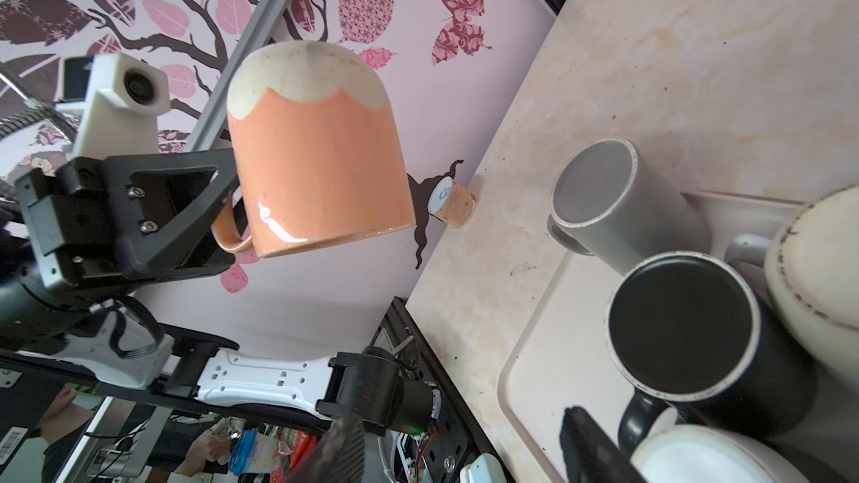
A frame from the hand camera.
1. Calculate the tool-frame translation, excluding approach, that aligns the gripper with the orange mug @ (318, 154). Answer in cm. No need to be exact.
left 6, up 5
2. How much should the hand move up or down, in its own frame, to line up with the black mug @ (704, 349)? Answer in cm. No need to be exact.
down 4
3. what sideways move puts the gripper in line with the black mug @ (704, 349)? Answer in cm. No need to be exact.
right 13
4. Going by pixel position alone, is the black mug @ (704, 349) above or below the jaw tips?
Above.
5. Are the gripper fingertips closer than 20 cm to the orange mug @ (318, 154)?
Yes.
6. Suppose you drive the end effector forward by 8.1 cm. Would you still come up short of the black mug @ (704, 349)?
No.
